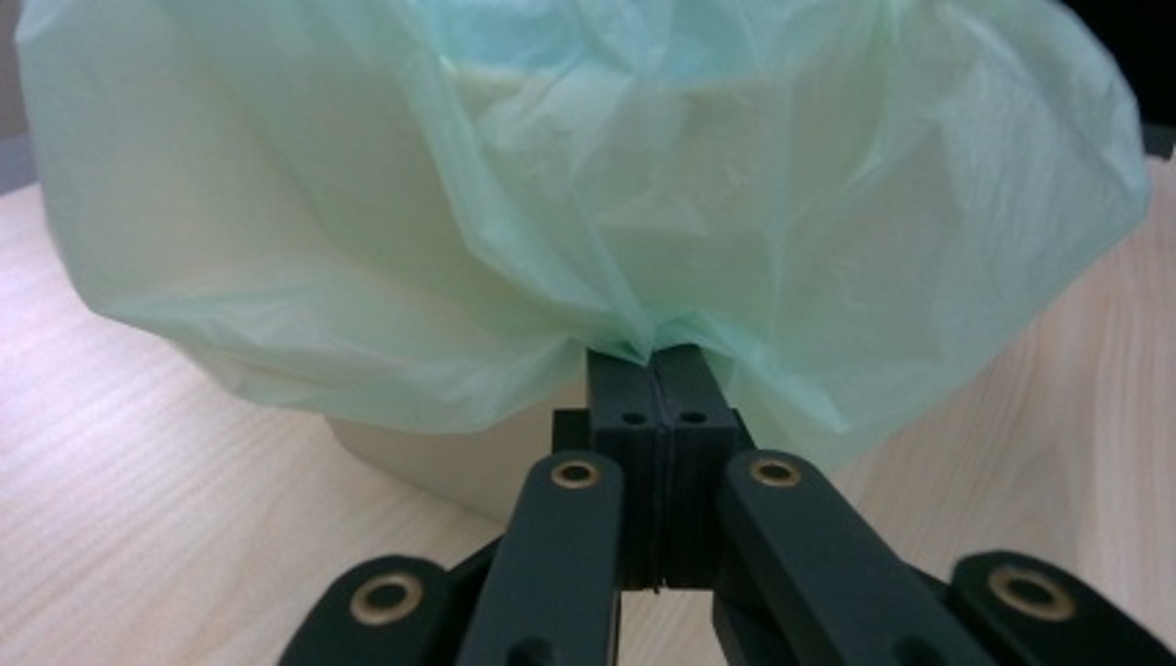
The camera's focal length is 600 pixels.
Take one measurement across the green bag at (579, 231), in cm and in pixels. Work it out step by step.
Actual size ≈ 17.8 cm
Opposite edges: (54, 231), (1124, 231)
Size in the image = 1124 - 54 = 1070 px
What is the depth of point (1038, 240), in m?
0.10
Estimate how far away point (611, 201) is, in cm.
9.1
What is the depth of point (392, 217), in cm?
9.7
